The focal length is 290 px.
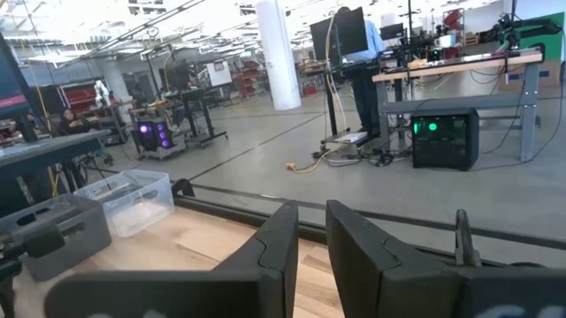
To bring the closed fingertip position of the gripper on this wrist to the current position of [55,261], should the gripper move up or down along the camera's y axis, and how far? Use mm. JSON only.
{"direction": "down", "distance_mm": 150}

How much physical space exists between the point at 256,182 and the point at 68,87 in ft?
11.170

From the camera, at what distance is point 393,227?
1856 mm

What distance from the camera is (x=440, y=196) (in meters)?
2.096

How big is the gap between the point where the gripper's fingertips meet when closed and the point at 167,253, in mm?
450

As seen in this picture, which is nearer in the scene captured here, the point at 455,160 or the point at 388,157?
the point at 455,160

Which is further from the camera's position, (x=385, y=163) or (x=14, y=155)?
(x=385, y=163)

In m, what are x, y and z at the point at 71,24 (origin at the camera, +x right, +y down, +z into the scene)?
(-3.195, -2.044, 4.257)

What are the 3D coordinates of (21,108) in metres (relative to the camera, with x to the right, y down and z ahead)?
(-0.766, -0.152, 0.828)

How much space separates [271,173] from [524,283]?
2.944m

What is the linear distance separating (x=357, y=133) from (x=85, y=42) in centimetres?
437.5

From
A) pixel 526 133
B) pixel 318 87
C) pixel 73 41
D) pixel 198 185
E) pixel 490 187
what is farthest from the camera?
pixel 318 87

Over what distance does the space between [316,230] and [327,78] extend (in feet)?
9.542

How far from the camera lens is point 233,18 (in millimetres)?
5013

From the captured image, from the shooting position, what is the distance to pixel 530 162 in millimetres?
2313

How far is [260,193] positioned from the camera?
2.530 m

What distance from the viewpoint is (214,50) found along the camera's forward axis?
16.781 ft

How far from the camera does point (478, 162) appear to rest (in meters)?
2.490

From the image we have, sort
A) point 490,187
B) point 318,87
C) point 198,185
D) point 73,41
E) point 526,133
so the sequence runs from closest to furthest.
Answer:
1. point 490,187
2. point 526,133
3. point 198,185
4. point 73,41
5. point 318,87

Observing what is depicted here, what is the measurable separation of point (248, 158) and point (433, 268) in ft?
11.583

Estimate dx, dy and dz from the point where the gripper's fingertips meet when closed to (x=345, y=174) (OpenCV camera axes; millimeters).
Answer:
(582, 119, 2651)

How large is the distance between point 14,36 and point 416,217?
550.8 cm

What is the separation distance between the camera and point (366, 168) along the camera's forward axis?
2.818m

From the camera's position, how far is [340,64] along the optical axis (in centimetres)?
291.3

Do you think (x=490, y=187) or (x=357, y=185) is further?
(x=357, y=185)

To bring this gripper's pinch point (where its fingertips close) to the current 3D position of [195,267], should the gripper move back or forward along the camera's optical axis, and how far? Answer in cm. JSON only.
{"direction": "forward", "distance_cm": 32.3}

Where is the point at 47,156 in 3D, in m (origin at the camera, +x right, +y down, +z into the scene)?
(-0.778, -0.011, 0.932)
